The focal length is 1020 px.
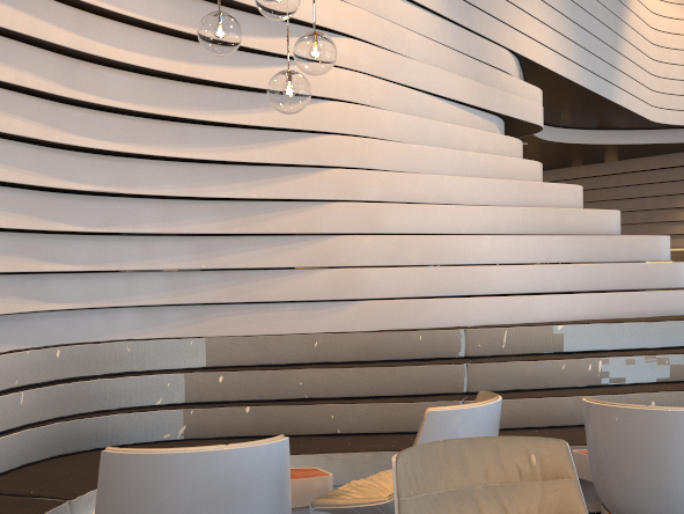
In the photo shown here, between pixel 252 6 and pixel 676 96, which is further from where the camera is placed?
pixel 676 96

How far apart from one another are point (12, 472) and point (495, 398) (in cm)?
222

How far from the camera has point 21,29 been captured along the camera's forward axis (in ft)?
12.9

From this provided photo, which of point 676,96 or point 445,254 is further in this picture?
point 676,96

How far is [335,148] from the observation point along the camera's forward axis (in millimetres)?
5528

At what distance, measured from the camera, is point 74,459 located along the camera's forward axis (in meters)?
4.87

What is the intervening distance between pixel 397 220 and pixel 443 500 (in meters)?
3.07

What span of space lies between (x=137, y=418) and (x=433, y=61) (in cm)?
295

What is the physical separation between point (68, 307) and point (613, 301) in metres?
3.27

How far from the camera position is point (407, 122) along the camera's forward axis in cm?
605

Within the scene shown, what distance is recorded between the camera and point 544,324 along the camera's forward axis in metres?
5.83

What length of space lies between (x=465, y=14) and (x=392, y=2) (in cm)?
106

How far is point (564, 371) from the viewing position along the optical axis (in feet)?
18.5

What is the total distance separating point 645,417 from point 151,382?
8.88 feet

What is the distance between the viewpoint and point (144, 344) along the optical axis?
5.28m

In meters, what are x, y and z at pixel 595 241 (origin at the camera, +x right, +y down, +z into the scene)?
(1.61, -0.10, 6.45)

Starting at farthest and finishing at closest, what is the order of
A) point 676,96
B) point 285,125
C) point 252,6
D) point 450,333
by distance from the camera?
point 676,96, point 450,333, point 285,125, point 252,6

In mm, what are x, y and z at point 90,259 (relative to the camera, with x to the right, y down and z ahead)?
(-1191, 16, 4905)

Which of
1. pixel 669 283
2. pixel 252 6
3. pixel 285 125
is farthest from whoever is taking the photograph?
pixel 669 283

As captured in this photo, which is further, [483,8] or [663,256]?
[483,8]

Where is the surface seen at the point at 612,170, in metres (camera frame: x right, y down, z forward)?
(3.89, -1.24, 14.57)

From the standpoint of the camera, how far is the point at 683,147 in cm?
1291

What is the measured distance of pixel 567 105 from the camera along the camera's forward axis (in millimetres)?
10545
